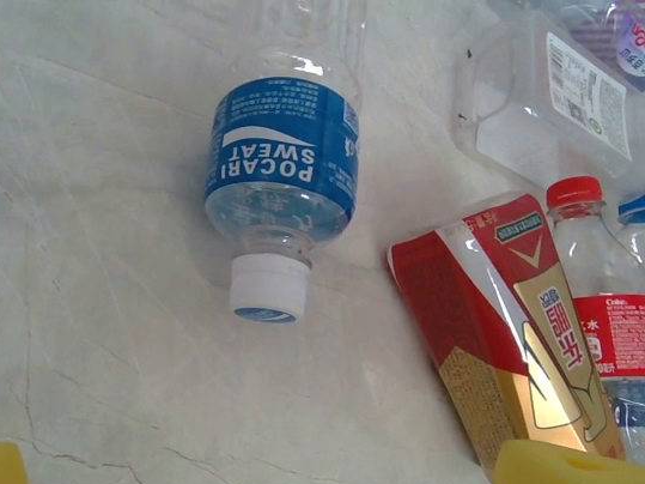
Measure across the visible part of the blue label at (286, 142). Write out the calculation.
True size ~ 5.8 cm
Opposite edges: (213, 132), (356, 152)
Apparent size = sqrt((356 - 213)**2 + (152 - 132)**2) = 144 px
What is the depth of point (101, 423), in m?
0.180
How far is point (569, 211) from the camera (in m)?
0.297
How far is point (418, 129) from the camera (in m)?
0.298
